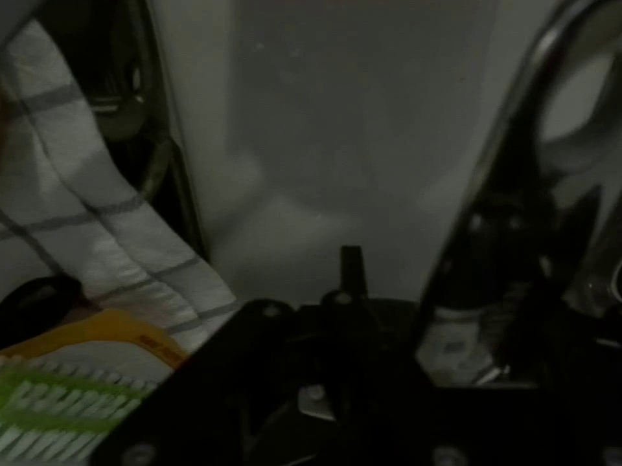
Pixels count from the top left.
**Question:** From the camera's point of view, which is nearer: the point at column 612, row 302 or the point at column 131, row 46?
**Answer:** Looks like the point at column 131, row 46.

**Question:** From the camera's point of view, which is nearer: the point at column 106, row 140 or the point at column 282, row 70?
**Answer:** Looks like the point at column 106, row 140.

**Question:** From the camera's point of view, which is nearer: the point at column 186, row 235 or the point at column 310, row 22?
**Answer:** Looks like the point at column 310, row 22.

